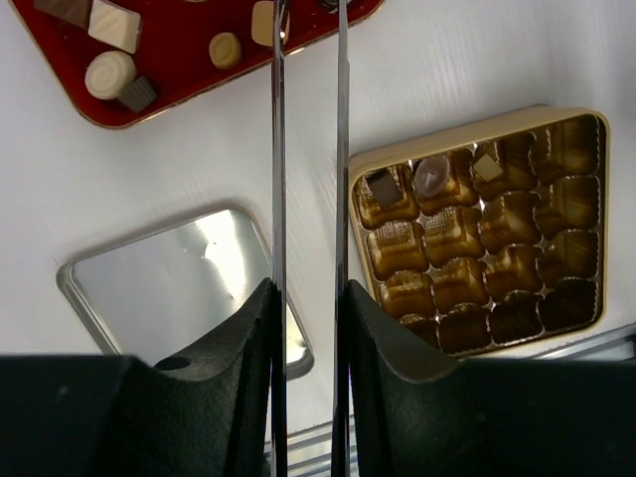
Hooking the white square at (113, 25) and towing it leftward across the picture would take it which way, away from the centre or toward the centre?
away from the centre
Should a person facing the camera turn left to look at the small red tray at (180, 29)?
no
